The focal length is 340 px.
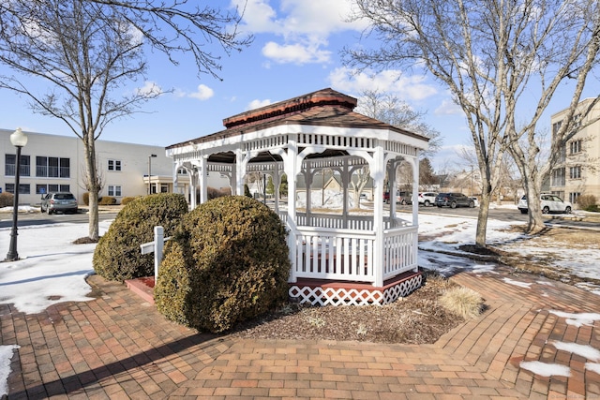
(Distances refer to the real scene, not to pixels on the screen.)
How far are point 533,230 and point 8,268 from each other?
1834cm

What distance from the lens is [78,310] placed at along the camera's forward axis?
4816mm

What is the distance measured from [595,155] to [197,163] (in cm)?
3705

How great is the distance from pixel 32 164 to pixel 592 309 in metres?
38.7

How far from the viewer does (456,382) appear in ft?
10.3

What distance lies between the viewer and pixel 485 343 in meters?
3.97

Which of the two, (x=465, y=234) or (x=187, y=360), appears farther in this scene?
(x=465, y=234)

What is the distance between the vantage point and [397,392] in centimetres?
298

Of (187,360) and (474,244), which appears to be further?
(474,244)

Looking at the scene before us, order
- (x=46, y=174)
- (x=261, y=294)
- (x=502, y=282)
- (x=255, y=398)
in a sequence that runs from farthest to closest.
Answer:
(x=46, y=174)
(x=502, y=282)
(x=261, y=294)
(x=255, y=398)

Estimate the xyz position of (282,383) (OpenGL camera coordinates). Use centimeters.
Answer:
(-16, -169, -308)

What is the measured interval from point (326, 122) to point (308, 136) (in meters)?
0.39

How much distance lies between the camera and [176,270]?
423cm

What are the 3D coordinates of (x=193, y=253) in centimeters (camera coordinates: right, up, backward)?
(-135, -68, -425)

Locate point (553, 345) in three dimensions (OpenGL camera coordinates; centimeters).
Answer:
(295, -169, -391)

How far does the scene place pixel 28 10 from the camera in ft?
14.2

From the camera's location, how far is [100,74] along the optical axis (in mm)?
10078

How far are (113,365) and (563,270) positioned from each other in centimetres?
917

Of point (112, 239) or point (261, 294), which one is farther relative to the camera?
point (112, 239)

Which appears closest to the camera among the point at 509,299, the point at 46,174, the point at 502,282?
the point at 509,299

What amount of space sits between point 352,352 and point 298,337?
0.71 meters

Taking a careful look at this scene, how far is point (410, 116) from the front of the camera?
93.1 ft

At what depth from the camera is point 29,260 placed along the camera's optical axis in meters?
7.98
